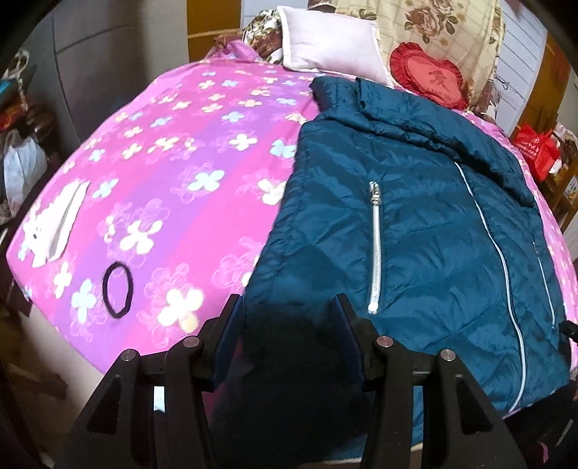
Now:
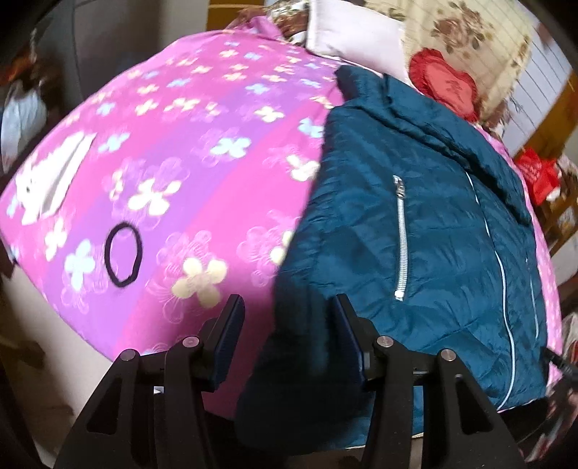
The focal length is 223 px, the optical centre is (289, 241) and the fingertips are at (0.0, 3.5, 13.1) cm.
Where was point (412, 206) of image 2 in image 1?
[389, 211]
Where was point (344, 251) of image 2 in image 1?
[306, 270]
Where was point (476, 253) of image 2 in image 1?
[468, 248]
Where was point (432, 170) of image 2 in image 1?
[413, 169]
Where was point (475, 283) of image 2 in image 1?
[468, 281]
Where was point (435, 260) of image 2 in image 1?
[416, 265]
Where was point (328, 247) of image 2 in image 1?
[288, 268]
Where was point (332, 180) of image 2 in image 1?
[294, 201]
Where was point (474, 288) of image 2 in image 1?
[467, 287]
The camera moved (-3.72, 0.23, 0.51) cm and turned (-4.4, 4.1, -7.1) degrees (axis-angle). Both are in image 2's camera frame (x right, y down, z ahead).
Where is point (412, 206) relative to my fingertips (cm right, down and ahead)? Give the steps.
In image 1: (389, 211)
Lens distortion: too large to triangulate
Depth ≈ 19.5 cm
Right of the camera ≈ 12.2 cm
Down from the camera ≈ -3.5 cm
Offset = (right, down, depth) − fingertips = (12.2, -3.5, 19.5) − (0.0, 3.5, 13.1) = (12.2, -7.0, 6.4) cm
Would closing now pinch that exact spot? no
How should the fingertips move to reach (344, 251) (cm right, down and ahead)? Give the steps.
In image 1: (306, 270)
Lens distortion: small
With the camera's turn undone = (306, 270) rotated by (4.4, -4.1, 7.1) degrees = (287, 254)
Shift in x = 287 − 344 = -57 px
Pixels from centre = 287 − 289 = -2 px
Depth = (focal length × move right − pixels from centre × move ahead) / shift = (223 × (-3.72) − (-2) × 0.51) / (-57) = (-829.56 − (-1.02)) / (-57) = -828.54 / (-57) = 14.5 cm
Right of the camera = (x − centre x) × depth / focal length = (344 − 289) × 14.5 / 223 = 3.6 cm
Down from the camera = (y − centre y) × depth / focal length = (251 − 241) × 14.5 / 223 = 0.7 cm
Offset = (right, down, depth) − fingertips = (3.6, 0.7, 14.5) − (0.0, 3.5, 13.1) = (3.6, -2.8, 1.4) cm
Would closing now pinch that exact spot? no
